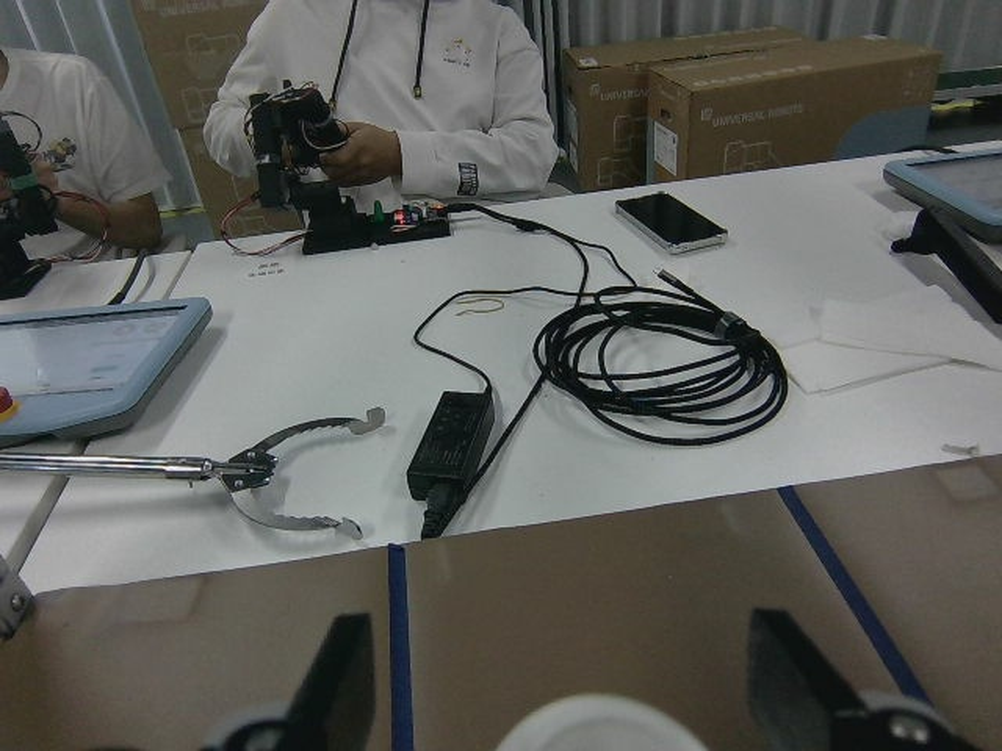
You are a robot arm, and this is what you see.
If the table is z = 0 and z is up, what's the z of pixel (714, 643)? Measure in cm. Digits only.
7.5

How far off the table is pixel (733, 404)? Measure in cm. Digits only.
0.0

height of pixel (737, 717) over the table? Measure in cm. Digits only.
7.5

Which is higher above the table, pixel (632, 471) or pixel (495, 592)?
pixel (495, 592)

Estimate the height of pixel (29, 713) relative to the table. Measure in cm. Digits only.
7.6

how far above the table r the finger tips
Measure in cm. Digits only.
26.3

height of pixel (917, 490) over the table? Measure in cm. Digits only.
7.7

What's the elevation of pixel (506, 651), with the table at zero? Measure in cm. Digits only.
7.5

